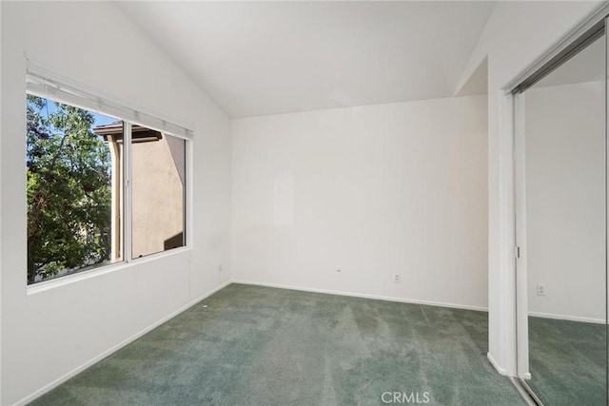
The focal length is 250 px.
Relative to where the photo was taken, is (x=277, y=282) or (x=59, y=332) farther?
(x=277, y=282)

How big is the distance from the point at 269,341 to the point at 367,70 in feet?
9.63

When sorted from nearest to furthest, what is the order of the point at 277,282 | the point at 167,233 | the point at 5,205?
the point at 5,205 → the point at 167,233 → the point at 277,282

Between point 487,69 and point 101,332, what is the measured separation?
4.02m

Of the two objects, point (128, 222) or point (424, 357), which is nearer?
point (424, 357)

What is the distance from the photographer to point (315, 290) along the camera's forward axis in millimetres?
3533

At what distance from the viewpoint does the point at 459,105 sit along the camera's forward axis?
296cm

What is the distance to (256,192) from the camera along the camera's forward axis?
3.81 meters

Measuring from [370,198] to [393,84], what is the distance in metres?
1.39

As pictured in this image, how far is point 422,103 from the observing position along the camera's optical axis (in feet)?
10.1

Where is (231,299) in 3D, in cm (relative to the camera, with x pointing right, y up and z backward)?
(-95, -127, -324)

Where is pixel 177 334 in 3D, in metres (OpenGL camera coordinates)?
(-1.23, -1.27, -2.40)

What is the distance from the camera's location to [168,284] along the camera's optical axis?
274 centimetres

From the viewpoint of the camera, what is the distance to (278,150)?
370cm

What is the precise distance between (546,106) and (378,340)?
2184 mm

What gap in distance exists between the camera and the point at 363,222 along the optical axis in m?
3.33

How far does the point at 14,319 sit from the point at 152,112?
76.4 inches

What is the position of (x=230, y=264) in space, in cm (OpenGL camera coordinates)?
(-117, -98, -393)

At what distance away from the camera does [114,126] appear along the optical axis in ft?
7.52

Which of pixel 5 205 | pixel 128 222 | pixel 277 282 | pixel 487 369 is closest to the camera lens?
pixel 5 205

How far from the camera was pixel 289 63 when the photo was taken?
2693 mm

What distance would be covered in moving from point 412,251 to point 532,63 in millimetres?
2219

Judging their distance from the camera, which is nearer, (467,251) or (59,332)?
(59,332)
